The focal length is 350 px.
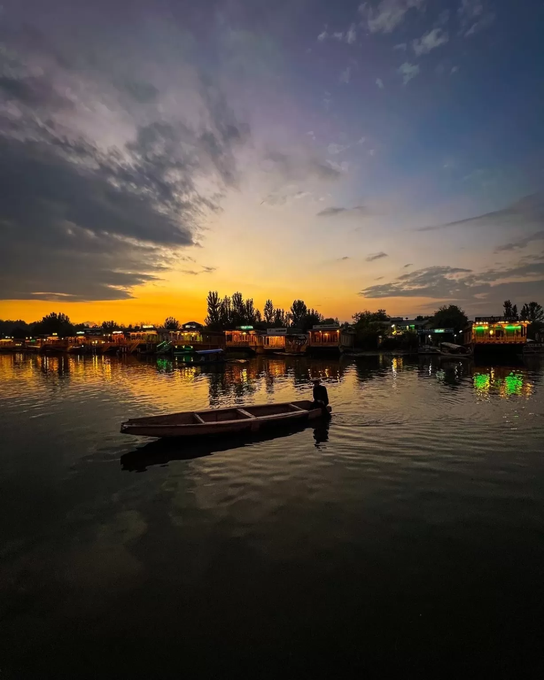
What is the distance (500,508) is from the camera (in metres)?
8.45

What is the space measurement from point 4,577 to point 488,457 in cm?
1337

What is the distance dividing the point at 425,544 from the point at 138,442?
36.4 feet

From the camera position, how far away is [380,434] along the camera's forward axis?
14500mm

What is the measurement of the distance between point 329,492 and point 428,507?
96.2 inches

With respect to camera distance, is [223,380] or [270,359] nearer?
[223,380]

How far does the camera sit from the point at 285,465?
37.5 feet

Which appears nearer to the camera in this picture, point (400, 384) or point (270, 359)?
point (400, 384)

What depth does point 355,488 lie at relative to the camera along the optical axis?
31.1ft

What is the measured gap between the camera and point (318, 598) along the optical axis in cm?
566

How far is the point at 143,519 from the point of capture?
8.31 m

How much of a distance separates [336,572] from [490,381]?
2938cm

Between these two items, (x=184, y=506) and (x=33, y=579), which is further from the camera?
(x=184, y=506)

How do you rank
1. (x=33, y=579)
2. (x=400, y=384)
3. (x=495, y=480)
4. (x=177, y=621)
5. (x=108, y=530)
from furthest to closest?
(x=400, y=384) → (x=495, y=480) → (x=108, y=530) → (x=33, y=579) → (x=177, y=621)

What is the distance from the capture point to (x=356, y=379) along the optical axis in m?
32.5

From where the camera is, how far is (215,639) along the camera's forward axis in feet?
16.4

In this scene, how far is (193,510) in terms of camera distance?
8.62 meters

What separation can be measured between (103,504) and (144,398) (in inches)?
612

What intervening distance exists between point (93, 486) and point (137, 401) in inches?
516

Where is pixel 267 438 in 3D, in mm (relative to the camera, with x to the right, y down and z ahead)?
(-192, 4080, 14250)

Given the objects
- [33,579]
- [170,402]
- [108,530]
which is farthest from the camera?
[170,402]

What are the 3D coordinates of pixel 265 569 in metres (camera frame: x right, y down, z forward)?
(-0.13, 4.26, 6.41)

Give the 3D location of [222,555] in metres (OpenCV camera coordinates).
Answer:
(-0.97, 4.24, 6.81)
